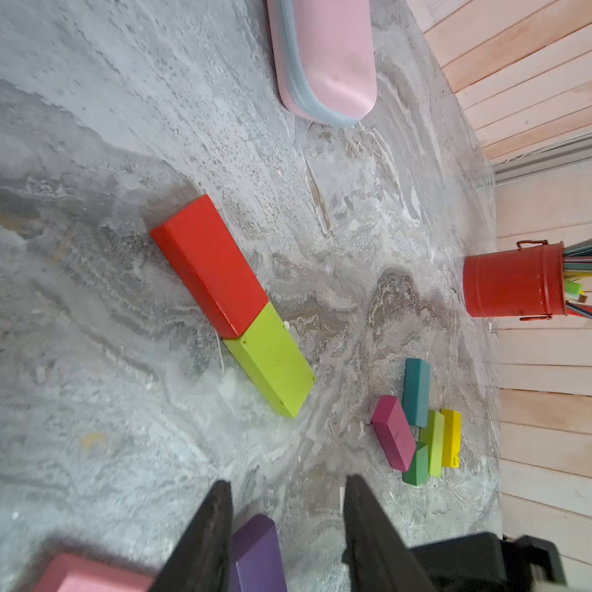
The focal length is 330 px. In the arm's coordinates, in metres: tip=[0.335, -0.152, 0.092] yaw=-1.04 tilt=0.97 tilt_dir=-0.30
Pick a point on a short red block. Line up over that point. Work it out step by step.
Short red block: at (194, 239)
Spot straight below the gripper: (161, 440)
Offset right in the image ≈ 0.002 m
Offset up in the image ≈ 0.083 m
Image right, in the arm's axes = (cos(yaw), sin(yaw)) = (cos(-1.04), sin(-1.04)) = (0.506, -0.862)
Image up, in the arm's axes = (-sin(yaw), cos(yaw)) = (0.862, 0.506)
Move = offset right × image right + offset up × image up = 0.002 × (0.506, -0.862) + 0.083 × (0.862, 0.506) = (0.073, 0.040) m
New position = tip + move = (0.335, -0.152) + (0.073, 0.040) = (0.408, -0.112) m
Distance to move = √(0.073² + 0.040²) = 0.083 m
Lined up already (within 0.02 m)? 0.083 ≥ 0.02, so no
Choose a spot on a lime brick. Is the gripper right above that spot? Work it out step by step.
Lime brick: at (266, 350)
Spot straight below the gripper: (161, 440)
Offset right in the image ≈ 0.048 m
Offset up in the image ≈ 0.037 m
Image right, in the arm's axes = (cos(yaw), sin(yaw)) = (cos(-1.04), sin(-1.04)) = (0.506, -0.862)
Image up, in the arm's axes = (-sin(yaw), cos(yaw)) = (0.862, 0.506)
Move = offset right × image right + offset up × image up = 0.048 × (0.506, -0.862) + 0.037 × (0.862, 0.506) = (0.056, -0.023) m
New position = tip + move = (0.335, -0.152) + (0.056, -0.023) = (0.391, -0.175) m
Distance to move = √(0.056² + (-0.023)²) = 0.061 m
Lined up (within 0.02 m)? 0.061 ≥ 0.02, so no
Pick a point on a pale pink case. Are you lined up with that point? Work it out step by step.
Pale pink case: at (321, 33)
Spot straight below the gripper: (161, 440)
Offset right in the image ≈ 0.062 m
Offset up in the image ≈ 0.202 m
Image right, in the arm's axes = (cos(yaw), sin(yaw)) = (cos(-1.04), sin(-1.04)) = (0.506, -0.862)
Image up, in the arm's axes = (-sin(yaw), cos(yaw)) = (0.862, 0.506)
Move = offset right × image right + offset up × image up = 0.062 × (0.506, -0.862) + 0.202 × (0.862, 0.506) = (0.205, 0.049) m
New position = tip + move = (0.335, -0.152) + (0.205, 0.049) = (0.540, -0.103) m
Distance to move = √(0.205² + 0.049²) = 0.211 m
Lined up (within 0.02 m)? 0.211 ≥ 0.02, so no
